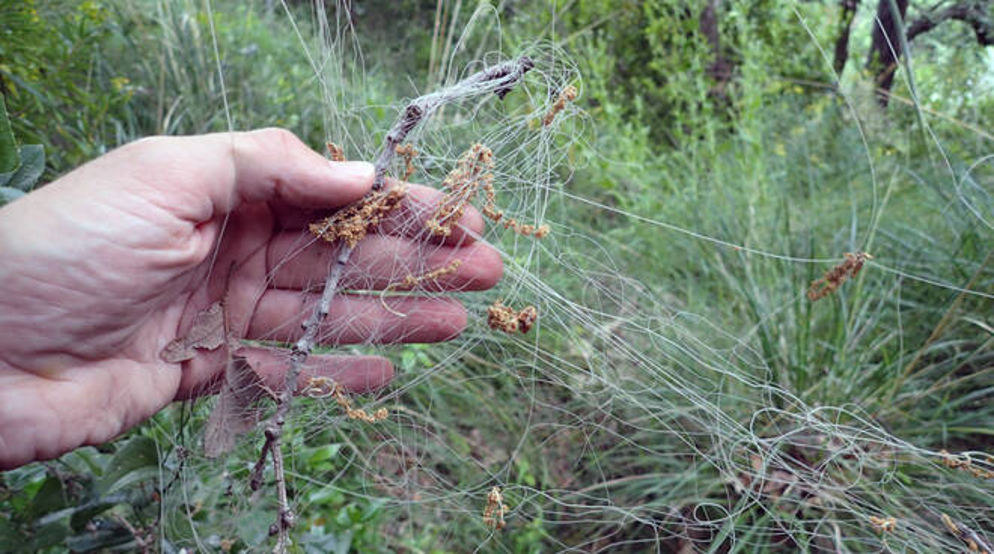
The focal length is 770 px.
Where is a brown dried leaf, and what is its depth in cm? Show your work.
Location: (234, 407)
Opposite edges: (214, 456), (247, 360)
Size in the image = √((247 − 214)² + (456 − 360)²) = 102 px
Physical size ≈ 4.3 cm
Depth = focal length × physical size / size in the image = 770 × 4.3 / 102 = 32.5 cm
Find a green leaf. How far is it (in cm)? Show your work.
Location: (131, 465)
Opposite edges: (98, 491), (155, 444)
Size in the image = √((155 − 98)² + (491 − 444)²) = 74 px
Physical size ≈ 3.0 cm
Depth = focal length × physical size / size in the image = 770 × 3.0 / 74 = 31.2 cm
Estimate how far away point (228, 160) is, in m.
0.309
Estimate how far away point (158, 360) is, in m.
0.332
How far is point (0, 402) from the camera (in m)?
0.282
